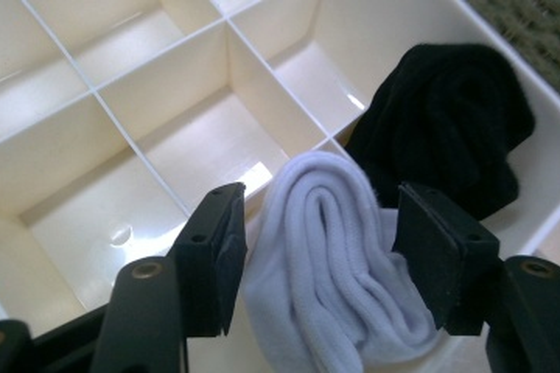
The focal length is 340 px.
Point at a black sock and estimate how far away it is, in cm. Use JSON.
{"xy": [450, 123], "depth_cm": 10.9}
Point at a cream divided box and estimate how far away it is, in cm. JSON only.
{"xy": [153, 100], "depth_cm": 14.2}
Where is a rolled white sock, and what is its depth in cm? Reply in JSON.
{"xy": [325, 263], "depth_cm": 9.5}
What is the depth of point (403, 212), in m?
0.087
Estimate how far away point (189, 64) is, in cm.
14.0
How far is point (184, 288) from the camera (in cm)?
6.9
